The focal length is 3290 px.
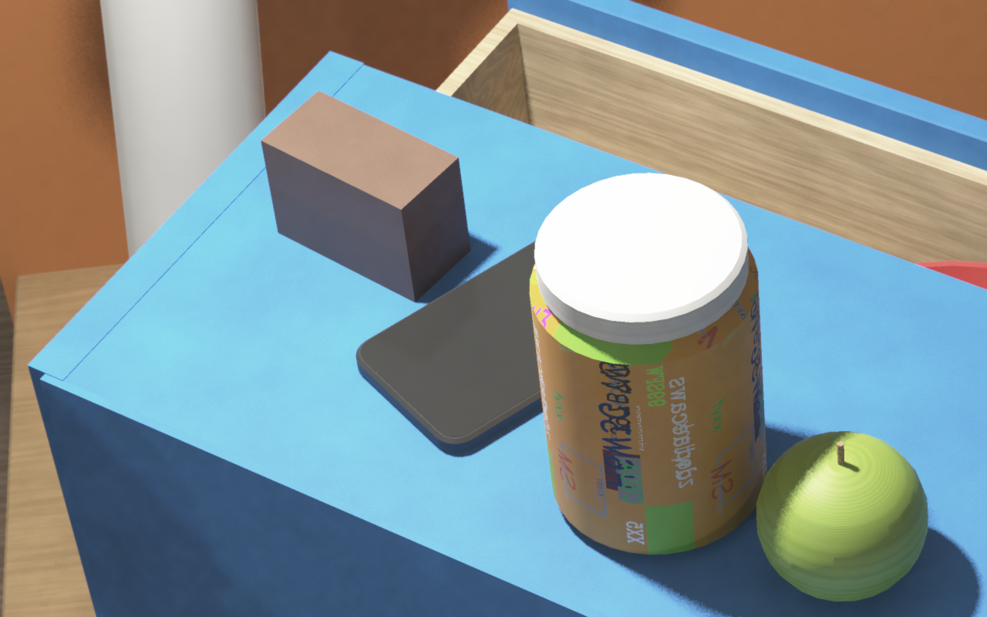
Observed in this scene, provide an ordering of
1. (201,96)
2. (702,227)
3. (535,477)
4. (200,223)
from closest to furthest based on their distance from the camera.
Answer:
1. (702,227)
2. (535,477)
3. (200,223)
4. (201,96)

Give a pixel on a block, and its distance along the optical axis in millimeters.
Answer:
(367, 195), 1302 millimeters

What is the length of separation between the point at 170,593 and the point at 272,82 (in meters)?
0.802

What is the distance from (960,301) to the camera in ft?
4.272

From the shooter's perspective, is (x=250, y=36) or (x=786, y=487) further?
(x=250, y=36)

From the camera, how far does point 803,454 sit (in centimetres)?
117.9

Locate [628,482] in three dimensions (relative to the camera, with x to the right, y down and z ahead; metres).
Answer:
(0.049, 0.063, 1.190)

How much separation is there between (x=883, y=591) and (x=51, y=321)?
1.108 m

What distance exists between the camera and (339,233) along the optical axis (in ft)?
4.375

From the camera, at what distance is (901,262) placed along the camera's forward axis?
1320 millimetres

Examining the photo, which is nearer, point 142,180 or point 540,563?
point 540,563

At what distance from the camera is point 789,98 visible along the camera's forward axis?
57.00 inches

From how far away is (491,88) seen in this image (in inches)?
59.23

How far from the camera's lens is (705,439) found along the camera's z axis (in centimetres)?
117.8

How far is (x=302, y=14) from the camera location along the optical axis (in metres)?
2.094

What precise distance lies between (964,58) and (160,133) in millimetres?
662

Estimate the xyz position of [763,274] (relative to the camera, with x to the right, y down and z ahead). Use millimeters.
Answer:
(109, -13, 1323)

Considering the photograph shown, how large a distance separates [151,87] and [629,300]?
61.1 centimetres
